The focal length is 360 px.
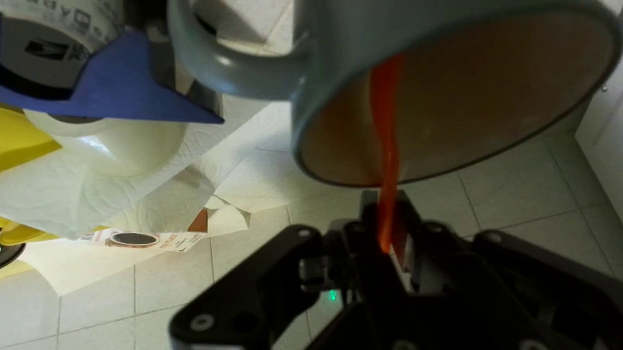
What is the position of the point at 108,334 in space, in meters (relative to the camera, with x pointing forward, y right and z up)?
(0.458, -0.264, -0.203)

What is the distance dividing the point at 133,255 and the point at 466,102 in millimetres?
454

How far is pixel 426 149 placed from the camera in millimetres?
153

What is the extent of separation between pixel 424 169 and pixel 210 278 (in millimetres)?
374

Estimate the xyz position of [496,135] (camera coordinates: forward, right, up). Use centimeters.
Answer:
(14.6, 7.4, 1.7)

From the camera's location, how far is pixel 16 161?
197mm

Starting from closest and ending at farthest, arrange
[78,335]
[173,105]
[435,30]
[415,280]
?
1. [435,30]
2. [415,280]
3. [173,105]
4. [78,335]

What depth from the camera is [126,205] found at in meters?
0.197

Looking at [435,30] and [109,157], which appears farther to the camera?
[109,157]

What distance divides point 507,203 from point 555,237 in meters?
0.057

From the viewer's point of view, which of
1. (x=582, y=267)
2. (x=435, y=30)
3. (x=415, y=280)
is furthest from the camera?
(x=415, y=280)

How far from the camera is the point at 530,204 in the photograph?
1.331ft

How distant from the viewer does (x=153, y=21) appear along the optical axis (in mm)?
153

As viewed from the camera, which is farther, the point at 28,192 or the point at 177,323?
the point at 28,192

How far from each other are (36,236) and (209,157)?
134 mm

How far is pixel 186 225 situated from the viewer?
0.306m

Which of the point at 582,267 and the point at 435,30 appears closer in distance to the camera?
the point at 435,30

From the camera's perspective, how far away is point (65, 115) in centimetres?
15.8

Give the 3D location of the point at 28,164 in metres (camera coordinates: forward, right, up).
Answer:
(0.197, -0.157, 0.006)

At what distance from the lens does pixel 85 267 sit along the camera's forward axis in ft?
1.534

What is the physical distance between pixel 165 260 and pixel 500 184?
0.434m

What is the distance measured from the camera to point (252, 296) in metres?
0.091

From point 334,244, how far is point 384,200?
0.034m
